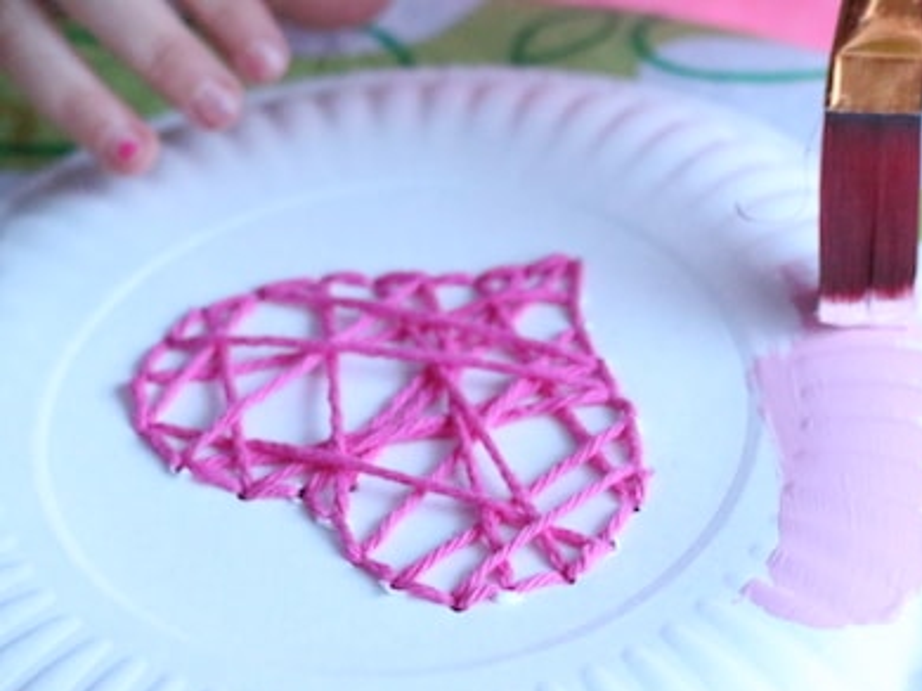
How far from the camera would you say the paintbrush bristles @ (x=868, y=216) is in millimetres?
555 mm.
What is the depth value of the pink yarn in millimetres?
556 mm.
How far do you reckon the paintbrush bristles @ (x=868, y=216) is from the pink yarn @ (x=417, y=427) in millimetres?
99 mm.
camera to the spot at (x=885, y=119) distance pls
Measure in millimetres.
544 mm.
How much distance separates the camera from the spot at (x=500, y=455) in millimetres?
549 mm.
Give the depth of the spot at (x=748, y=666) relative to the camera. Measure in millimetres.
513 mm.
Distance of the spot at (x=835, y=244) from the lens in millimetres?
562 mm.
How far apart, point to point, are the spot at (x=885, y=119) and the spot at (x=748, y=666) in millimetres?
111 mm.
